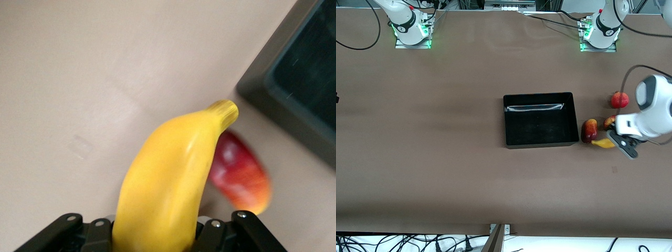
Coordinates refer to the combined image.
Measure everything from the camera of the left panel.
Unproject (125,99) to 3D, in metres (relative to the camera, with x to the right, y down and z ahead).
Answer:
(-0.059, -0.038, 0.271)

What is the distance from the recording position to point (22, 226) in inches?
10.57

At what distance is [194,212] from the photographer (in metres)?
0.105

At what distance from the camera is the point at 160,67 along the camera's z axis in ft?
0.893

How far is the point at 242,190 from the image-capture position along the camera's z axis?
23.9 centimetres

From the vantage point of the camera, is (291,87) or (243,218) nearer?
(243,218)

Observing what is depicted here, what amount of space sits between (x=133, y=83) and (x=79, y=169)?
136 millimetres

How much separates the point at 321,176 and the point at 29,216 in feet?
1.372

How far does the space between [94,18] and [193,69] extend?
144 mm

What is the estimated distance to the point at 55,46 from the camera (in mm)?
259

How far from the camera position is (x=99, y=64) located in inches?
10.44

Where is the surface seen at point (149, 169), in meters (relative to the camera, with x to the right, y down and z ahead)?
(-0.011, 0.022, 0.110)

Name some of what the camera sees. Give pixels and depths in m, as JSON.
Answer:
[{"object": "mango", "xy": [241, 176], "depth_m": 0.235}, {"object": "banana", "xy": [168, 183], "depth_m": 0.103}, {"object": "box", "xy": [293, 85], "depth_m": 0.285}]

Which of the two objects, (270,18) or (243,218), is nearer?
(243,218)

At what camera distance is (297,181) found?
29.9 centimetres

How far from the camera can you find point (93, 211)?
0.276m

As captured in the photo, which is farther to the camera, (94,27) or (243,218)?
(94,27)

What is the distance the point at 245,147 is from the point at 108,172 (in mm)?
181
